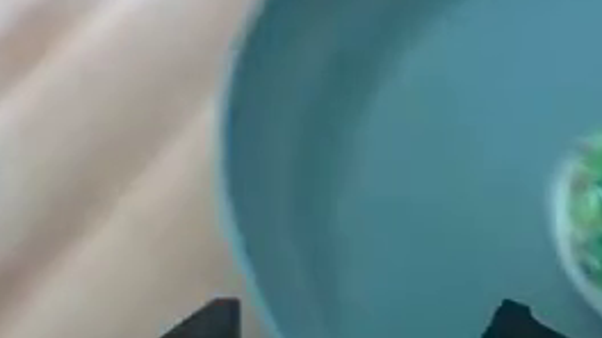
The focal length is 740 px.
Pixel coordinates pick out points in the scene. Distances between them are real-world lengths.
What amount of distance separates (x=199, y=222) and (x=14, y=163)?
0.046 meters

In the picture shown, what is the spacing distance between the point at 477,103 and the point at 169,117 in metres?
0.070

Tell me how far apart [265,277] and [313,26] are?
2.65 inches

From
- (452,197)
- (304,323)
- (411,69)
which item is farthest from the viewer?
(411,69)

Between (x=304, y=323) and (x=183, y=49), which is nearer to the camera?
(x=304, y=323)

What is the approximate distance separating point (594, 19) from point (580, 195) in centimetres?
6.6

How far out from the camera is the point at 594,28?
18.0cm

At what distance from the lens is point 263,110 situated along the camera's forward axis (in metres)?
0.150

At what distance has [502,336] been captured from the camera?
0.307ft

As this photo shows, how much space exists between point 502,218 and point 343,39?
0.056 metres

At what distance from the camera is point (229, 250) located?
5.80 inches

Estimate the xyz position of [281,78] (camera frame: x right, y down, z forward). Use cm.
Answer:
(-0.4, -1.9, 15.8)

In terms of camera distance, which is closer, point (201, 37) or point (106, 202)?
point (106, 202)

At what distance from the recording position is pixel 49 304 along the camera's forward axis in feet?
0.465

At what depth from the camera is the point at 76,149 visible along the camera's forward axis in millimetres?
166

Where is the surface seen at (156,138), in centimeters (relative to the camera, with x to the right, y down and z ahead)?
(-3.2, -0.7, 16.7)

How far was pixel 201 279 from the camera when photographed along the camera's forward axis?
0.471 feet

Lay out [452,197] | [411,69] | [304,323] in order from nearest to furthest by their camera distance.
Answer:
[304,323], [452,197], [411,69]

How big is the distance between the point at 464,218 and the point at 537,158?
23mm

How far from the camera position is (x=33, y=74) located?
7.14 inches

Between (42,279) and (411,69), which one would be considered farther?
(411,69)

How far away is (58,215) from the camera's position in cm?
15.5

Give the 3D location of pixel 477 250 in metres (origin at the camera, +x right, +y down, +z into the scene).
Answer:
(0.034, 0.016, 0.143)
